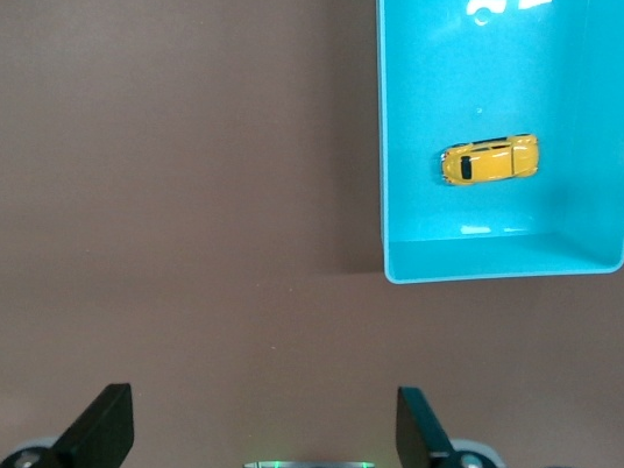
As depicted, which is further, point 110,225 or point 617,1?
point 110,225

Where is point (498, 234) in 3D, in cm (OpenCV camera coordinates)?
(22.6, 0.1, 55.2)

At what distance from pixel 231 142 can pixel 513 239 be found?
0.35 m

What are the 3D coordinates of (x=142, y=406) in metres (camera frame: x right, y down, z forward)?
(-0.245, 0.250, 0.641)

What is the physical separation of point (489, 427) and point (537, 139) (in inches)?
15.79

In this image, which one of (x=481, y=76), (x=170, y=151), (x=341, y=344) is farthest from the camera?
(x=341, y=344)

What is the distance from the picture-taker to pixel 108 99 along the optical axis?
512 millimetres

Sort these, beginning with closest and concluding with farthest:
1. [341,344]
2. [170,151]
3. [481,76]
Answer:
1. [481,76]
2. [170,151]
3. [341,344]

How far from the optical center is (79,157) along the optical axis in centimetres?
53.2

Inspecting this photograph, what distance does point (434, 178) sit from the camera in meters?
0.53

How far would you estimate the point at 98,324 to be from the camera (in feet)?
1.97

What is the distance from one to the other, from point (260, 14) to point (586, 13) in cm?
34.0

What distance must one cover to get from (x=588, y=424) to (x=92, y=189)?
73.3cm

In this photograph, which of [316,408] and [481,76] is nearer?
[481,76]

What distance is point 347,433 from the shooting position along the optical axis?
64.7 centimetres

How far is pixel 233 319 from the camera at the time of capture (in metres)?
0.60

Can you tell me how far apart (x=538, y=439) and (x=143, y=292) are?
0.58m

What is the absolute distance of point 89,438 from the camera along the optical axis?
0.12 m

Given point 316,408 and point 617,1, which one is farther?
point 316,408

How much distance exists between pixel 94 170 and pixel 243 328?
0.900 ft

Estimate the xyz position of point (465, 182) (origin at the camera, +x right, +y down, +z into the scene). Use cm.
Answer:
(17.0, -5.8, 50.5)

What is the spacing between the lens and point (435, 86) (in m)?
0.50

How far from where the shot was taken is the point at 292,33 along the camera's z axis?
48.7 cm
